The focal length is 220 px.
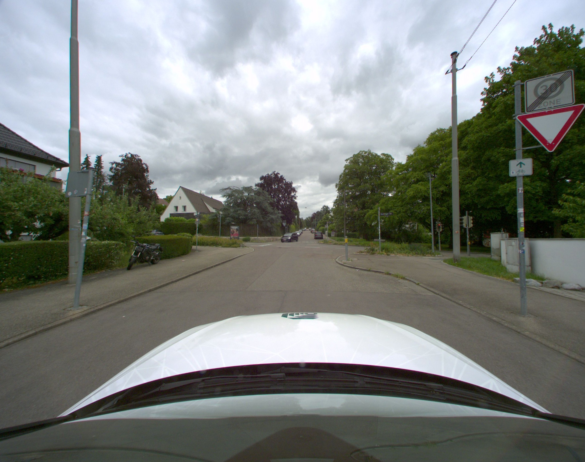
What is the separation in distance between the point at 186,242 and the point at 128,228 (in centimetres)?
312

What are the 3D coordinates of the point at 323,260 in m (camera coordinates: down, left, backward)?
(1.55, -1.35, -11.10)

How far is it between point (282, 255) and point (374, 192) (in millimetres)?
31948

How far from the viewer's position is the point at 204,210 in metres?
51.8

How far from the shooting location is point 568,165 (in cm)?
1363

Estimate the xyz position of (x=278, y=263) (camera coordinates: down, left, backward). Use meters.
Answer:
(1.55, 0.83, -10.21)

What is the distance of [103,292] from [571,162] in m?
20.5

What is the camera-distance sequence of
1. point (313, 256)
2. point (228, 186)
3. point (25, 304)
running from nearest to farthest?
point (25, 304) → point (313, 256) → point (228, 186)

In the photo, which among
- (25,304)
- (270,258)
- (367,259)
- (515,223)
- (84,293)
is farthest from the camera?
(515,223)

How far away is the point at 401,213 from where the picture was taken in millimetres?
26188

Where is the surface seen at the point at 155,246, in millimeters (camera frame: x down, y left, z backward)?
(766, 6453, -10030)

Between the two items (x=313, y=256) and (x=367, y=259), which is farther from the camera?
(x=313, y=256)

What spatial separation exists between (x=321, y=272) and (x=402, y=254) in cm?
895

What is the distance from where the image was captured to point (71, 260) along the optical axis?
7.34 metres

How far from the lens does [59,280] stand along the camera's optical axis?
22.6ft

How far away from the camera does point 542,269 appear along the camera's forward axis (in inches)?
258

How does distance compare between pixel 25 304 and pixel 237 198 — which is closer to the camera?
pixel 25 304

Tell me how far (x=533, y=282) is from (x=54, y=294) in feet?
39.8

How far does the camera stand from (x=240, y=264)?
33.7ft

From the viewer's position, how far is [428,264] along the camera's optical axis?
9.39 m

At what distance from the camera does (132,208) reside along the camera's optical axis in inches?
540

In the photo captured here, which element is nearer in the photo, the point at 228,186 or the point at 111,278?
the point at 111,278

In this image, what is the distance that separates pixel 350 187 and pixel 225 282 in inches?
1450
